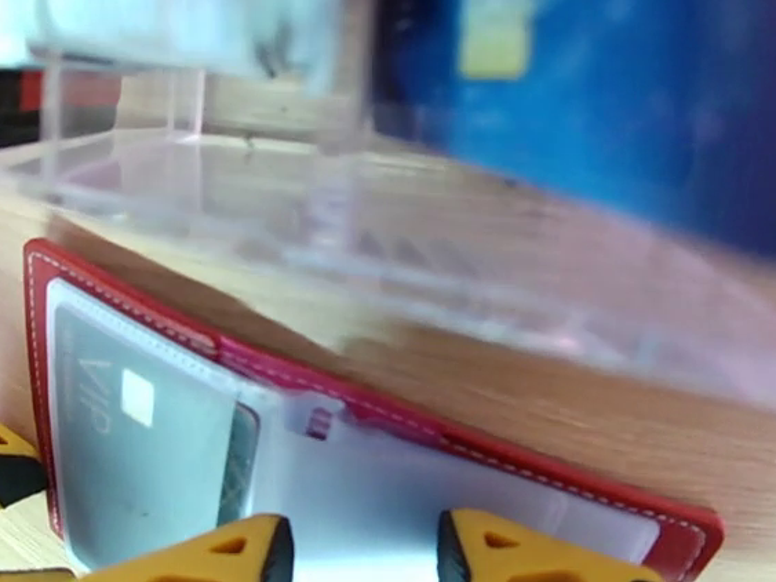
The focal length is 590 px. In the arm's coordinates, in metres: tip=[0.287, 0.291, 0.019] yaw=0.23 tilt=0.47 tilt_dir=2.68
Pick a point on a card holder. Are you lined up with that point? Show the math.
Card holder: at (368, 397)
Spot straight below the gripper: (382, 516)
Gap right in the image ≈ -0.004 m
Gap up in the image ≈ 0.022 m
Image right, in the arm's axes = (cos(yaw), sin(yaw)) = (cos(0.23), sin(0.23)) = (0.974, 0.228)
Image up, in the arm's axes = (-sin(yaw), cos(yaw)) = (-0.228, 0.974)
Move = gap right × image right + gap up × image up = -0.004 × (0.974, 0.228) + 0.022 × (-0.228, 0.974) = (-0.009, 0.021) m
Goal = tip + move = (0.287, 0.291) + (-0.009, 0.021) = (0.278, 0.312) m
Distance to move = √((-0.009)² + 0.021²) = 0.023 m
Lined up (within 0.02 m)? 0.023 ≥ 0.02, so no
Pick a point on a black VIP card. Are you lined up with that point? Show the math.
Black VIP card: at (131, 446)
Spot straight below the gripper: (382, 516)
Gap right in the image ≈ -0.057 m
Gap up in the image ≈ 0.002 m
Image right, in the arm's axes = (cos(yaw), sin(yaw)) = (cos(0.23), sin(0.23)) = (0.974, 0.228)
Image up, in the arm's axes = (-sin(yaw), cos(yaw)) = (-0.228, 0.974)
Move = gap right × image right + gap up × image up = -0.057 × (0.974, 0.228) + 0.002 × (-0.228, 0.974) = (-0.056, -0.011) m
Goal = tip + move = (0.287, 0.291) + (-0.056, -0.011) = (0.231, 0.280) m
Distance to move = √((-0.056)² + (-0.011)²) = 0.057 m
Lined up (within 0.02 m)? 0.057 ≥ 0.02, so no
